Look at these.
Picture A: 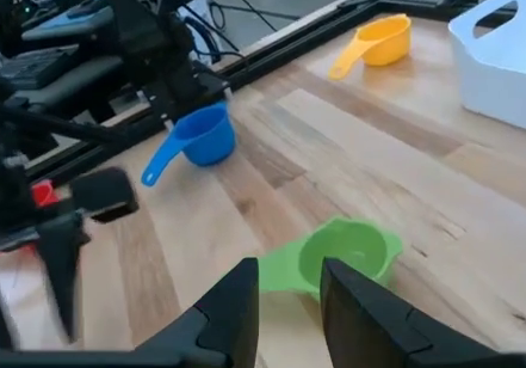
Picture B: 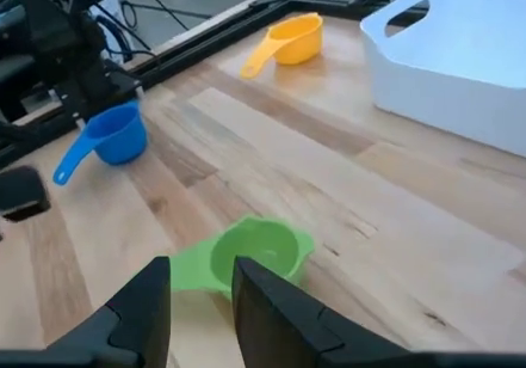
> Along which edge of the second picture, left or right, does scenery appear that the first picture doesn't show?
right
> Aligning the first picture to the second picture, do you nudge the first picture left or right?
left
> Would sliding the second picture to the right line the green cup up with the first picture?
yes
